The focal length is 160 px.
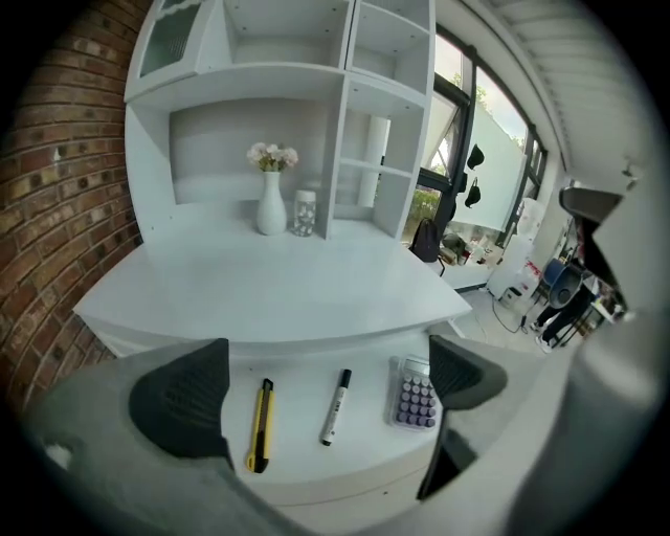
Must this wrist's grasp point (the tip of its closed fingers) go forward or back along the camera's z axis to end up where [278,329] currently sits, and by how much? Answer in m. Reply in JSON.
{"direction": "forward", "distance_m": 0.115}

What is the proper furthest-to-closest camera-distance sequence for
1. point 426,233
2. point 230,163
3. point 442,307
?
point 426,233, point 230,163, point 442,307

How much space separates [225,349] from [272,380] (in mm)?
247

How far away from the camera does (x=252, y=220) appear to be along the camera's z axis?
608 millimetres

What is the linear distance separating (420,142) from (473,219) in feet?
5.88

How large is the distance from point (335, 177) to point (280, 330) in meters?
0.42

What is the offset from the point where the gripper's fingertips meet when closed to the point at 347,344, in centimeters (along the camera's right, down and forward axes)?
(2.1, 12.7, 21.9)

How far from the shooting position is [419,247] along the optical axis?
1293 millimetres

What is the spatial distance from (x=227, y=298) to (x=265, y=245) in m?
0.22

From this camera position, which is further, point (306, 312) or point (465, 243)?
point (465, 243)

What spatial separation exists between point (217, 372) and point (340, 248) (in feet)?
1.42

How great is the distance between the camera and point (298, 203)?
469mm

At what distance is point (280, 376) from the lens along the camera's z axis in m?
0.27

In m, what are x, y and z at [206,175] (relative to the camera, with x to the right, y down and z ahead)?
(-0.583, -0.409, 0.550)

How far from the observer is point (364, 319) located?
261mm

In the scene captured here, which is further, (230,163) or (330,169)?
(230,163)

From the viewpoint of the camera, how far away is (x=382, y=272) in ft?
1.30

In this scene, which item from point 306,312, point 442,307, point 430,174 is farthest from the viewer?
point 430,174

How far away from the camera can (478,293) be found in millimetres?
1635

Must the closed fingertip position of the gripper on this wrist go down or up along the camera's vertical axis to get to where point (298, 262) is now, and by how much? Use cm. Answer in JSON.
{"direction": "up", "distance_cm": 5.9}

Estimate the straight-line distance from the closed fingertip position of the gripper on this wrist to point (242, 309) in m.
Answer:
0.21

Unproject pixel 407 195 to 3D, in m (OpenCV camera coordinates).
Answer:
(0.256, -0.241, 0.496)

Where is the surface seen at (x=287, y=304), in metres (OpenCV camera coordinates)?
(-0.083, 0.071, 0.271)

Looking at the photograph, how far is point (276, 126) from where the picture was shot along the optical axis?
522 mm

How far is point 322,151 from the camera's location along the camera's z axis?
62.6cm

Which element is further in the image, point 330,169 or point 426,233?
point 426,233

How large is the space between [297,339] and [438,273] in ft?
4.67
